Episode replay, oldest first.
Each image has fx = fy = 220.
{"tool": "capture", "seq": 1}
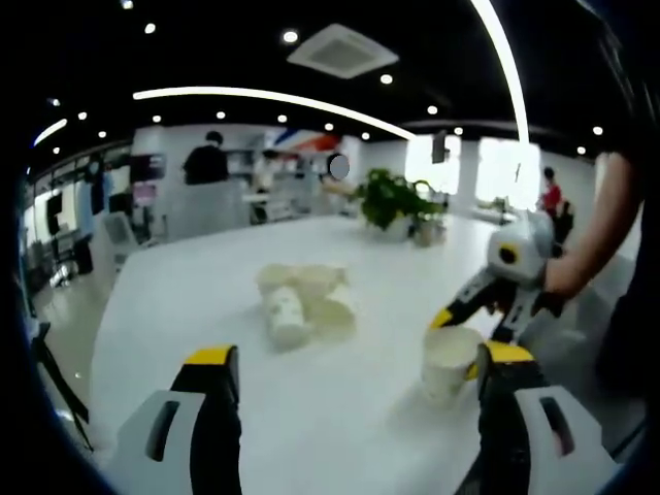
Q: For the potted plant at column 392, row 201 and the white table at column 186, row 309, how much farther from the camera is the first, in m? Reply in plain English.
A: The distance from the camera to the potted plant at column 392, row 201 exceeds that to the white table at column 186, row 309 by 0.47 m.
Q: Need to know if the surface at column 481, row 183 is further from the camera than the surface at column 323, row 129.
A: no
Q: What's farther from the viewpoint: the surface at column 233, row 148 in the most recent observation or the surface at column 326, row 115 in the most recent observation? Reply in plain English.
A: Between the surface at column 233, row 148 in the most recent observation and the surface at column 326, row 115 in the most recent observation, the object deeper in the scene is the surface at column 326, row 115 in the most recent observation.
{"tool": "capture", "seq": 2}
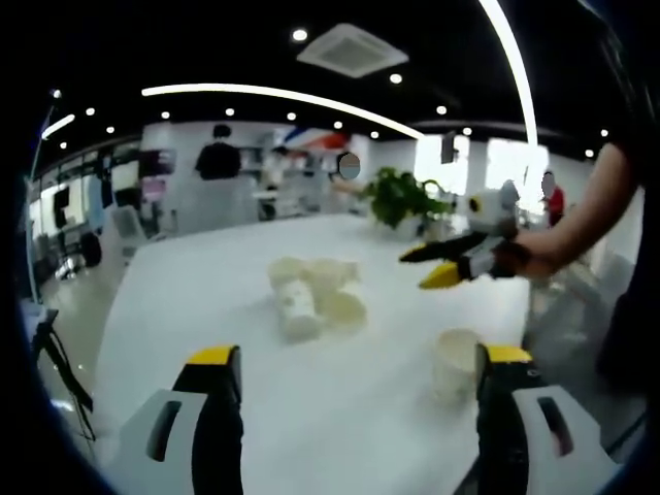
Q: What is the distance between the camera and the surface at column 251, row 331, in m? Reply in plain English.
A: In this image, the depth of the surface at column 251, row 331 is roughly 0.32 m.
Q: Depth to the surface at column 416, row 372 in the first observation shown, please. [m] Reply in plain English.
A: The surface at column 416, row 372 in the first observation shown has a depth from the camera of 0.27 m.
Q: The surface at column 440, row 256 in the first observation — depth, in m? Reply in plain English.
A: The surface at column 440, row 256 in the first observation has a depth from the camera of 0.78 m.
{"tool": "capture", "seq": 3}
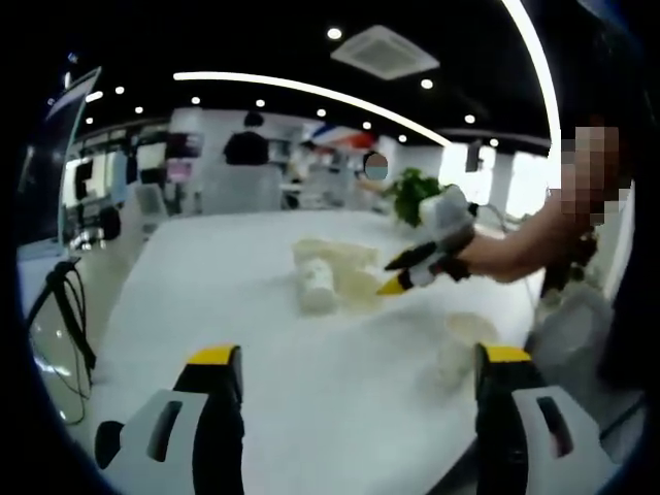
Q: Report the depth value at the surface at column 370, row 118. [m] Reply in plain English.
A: The z-distance from the camera to the surface at column 370, row 118 is 4.91 m.
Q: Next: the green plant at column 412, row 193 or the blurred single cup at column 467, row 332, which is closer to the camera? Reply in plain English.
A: Between the green plant at column 412, row 193 and the blurred single cup at column 467, row 332, the one that comes first in depth is the blurred single cup.
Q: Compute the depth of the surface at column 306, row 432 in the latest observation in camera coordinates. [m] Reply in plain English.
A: The camera is separated from the surface at column 306, row 432 in the latest observation by 0.16 m.
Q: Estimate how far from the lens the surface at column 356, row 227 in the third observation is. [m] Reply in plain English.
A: Along the camera's viewing axis, the surface at column 356, row 227 in the third observation is 1.01 m out.
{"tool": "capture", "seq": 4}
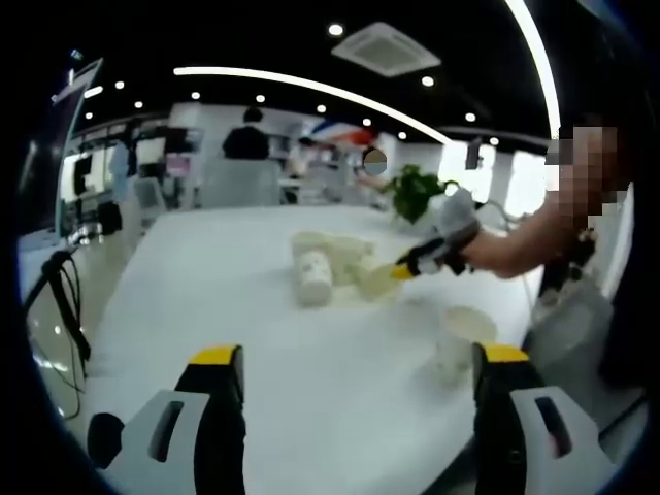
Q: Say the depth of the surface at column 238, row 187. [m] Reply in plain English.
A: The range from the camera to the surface at column 238, row 187 is 1.00 m.
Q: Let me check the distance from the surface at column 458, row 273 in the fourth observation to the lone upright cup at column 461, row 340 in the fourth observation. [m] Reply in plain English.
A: The distance separating the surface at column 458, row 273 in the fourth observation and the lone upright cup at column 461, row 340 in the fourth observation is roughly 0.15 m.
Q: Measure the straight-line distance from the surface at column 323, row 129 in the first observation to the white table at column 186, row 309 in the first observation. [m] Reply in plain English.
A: Straight-line distance, the surface at column 323, row 129 in the first observation to the white table at column 186, row 309 in the first observation: 5.78 m.
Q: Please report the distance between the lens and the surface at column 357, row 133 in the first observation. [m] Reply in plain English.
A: In camera coordinates, the surface at column 357, row 133 in the first observation has a depth of 5.44 m.
